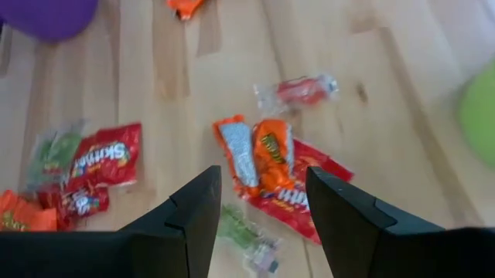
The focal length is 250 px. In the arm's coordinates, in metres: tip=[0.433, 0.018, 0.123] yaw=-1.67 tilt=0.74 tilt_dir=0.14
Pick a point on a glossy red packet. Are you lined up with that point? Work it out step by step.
Glossy red packet: pixel (284, 205)
Spot straight below the gripper: (287, 205)
Gap right in the picture ≈ -0.002 m
Gap up in the picture ≈ 0.000 m
Picture right, in the arm's axes = (cos(yaw), sin(yaw)) = (cos(-1.67), sin(-1.67)) = (-0.099, -0.995)
Picture up, in the arm's axes = (-sin(yaw), cos(yaw)) = (0.995, -0.099)
Move = gap right × picture right + gap up × picture up = -0.002 × (-0.099, -0.995) + 0.000 × (0.995, -0.099) = (0.000, 0.002) m
Goal = tip + move = (0.433, 0.018) + (0.000, 0.002) = (0.433, 0.020) m
Distance to move = √(0.000² + 0.002²) = 0.002 m
Lined up (within 0.02 m)? 0.002 < 0.02, so yes
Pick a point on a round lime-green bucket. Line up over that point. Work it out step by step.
Round lime-green bucket: pixel (476, 109)
Spot straight below the gripper: (287, 205)
Gap right in the picture ≈ 0.153 m
Gap up in the picture ≈ 0.067 m
Picture right, in the arm's axes = (cos(yaw), sin(yaw)) = (cos(-1.67), sin(-1.67)) = (-0.099, -0.995)
Picture up, in the arm's axes = (-sin(yaw), cos(yaw)) = (0.995, -0.099)
Move = gap right × picture right + gap up × picture up = 0.153 × (-0.099, -0.995) + 0.067 × (0.995, -0.099) = (0.052, -0.159) m
Goal = tip + move = (0.433, 0.018) + (0.052, -0.159) = (0.485, -0.141) m
Distance to move = √(0.052² + (-0.159)²) = 0.167 m
Lined up already (within 0.02 m)? 0.167 ≥ 0.02, so no
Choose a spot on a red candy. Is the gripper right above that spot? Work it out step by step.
Red candy: pixel (107, 154)
Spot straight below the gripper: (287, 205)
Gap right in the picture ≈ -0.177 m
Gap up in the picture ≈ 0.052 m
Picture right, in the arm's axes = (cos(yaw), sin(yaw)) = (cos(-1.67), sin(-1.67)) = (-0.099, -0.995)
Picture up, in the arm's axes = (-sin(yaw), cos(yaw)) = (0.995, -0.099)
Move = gap right × picture right + gap up × picture up = -0.177 × (-0.099, -0.995) + 0.052 × (0.995, -0.099) = (0.069, 0.171) m
Goal = tip + move = (0.433, 0.018) + (0.069, 0.171) = (0.502, 0.189) m
Distance to move = √(0.069² + 0.171²) = 0.184 m
Lined up (within 0.02 m)? 0.184 ≥ 0.02, so no
